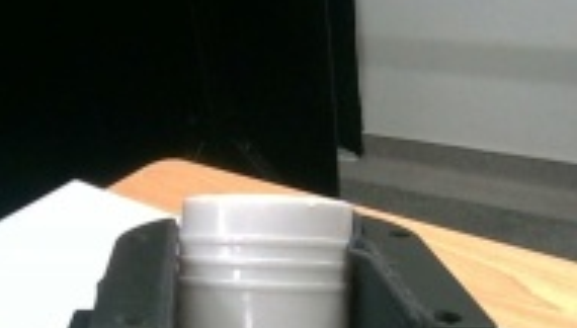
Q: Estimate the distance between the camera and the surface at (x=68, y=211). (in metres) Leave out the unit.
A: 0.5
Q: Say the depth of the surface at (x=353, y=37). (in metres) Leave out the unit.
A: 1.8
Q: Could you figure out which of the surface at (x=22, y=13) and the surface at (x=347, y=138) is farther away?
A: surface at (x=347, y=138)
Q: how far away is the surface at (x=271, y=159) from the camera in this shot
(in metres) Leave out the unit.
A: 1.5
Q: Determine whether the surface at (x=569, y=13) is located at a distance greater than 0.7m from the camera. Write 1 for yes and 0 for no.
A: 1
Q: How far is the surface at (x=557, y=101) from where the picture was taken (metres)? Leave out the unit.
A: 1.6
